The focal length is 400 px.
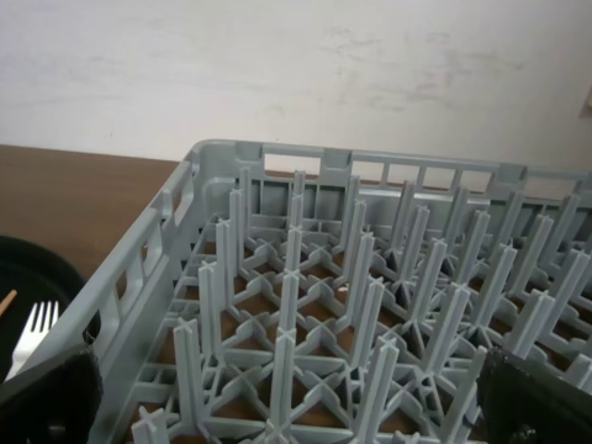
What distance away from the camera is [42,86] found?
59.8cm

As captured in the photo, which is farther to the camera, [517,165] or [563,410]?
[517,165]

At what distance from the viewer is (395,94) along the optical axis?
56.5 cm

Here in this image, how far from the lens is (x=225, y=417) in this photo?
0.820 feet

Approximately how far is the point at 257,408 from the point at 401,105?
0.461 metres

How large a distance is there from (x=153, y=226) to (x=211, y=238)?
133mm

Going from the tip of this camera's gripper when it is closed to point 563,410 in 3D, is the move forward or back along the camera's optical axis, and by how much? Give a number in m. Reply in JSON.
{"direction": "back", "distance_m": 0.027}

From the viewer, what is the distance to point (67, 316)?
194 mm

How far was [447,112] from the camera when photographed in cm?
57.2

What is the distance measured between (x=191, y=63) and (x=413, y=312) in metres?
0.454

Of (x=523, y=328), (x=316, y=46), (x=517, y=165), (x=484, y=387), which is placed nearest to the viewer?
(x=484, y=387)

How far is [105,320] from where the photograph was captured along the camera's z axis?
227 mm

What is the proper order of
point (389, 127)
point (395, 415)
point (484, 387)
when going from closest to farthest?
point (484, 387), point (395, 415), point (389, 127)

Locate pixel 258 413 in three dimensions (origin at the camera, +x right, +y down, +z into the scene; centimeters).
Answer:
(-2.4, 12.2, 25.4)

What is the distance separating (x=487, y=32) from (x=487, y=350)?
16.51 inches

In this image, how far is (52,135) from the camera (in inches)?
24.94

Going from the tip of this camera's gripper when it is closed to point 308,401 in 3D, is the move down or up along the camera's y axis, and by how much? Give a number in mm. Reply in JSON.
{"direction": "down", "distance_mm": 81}

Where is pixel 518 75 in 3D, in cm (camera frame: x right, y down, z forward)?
(30.0, -19.8, 54.1)

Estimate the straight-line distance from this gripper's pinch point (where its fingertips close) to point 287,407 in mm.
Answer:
164

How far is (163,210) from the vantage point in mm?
309

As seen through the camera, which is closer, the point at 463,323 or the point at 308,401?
the point at 308,401

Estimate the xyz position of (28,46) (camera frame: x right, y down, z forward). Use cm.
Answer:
(-39.0, -25.7, 57.1)

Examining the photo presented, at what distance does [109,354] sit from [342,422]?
0.483ft

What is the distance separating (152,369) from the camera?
26.8 cm

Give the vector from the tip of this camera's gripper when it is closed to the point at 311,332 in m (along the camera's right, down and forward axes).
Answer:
(0.014, 0.050, 0.211)

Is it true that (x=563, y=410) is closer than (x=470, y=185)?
Yes
